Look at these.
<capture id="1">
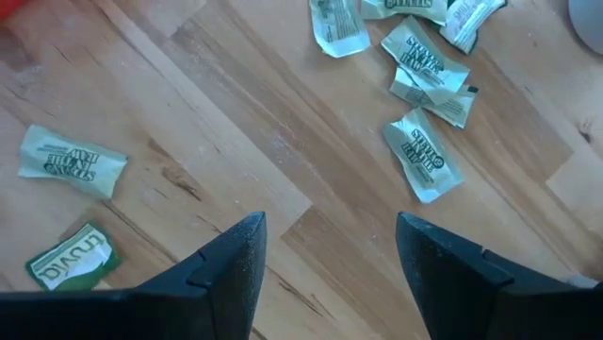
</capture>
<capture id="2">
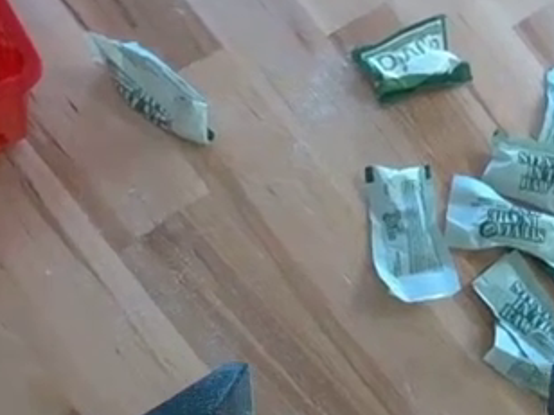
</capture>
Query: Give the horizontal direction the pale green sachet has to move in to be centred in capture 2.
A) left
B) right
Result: A)
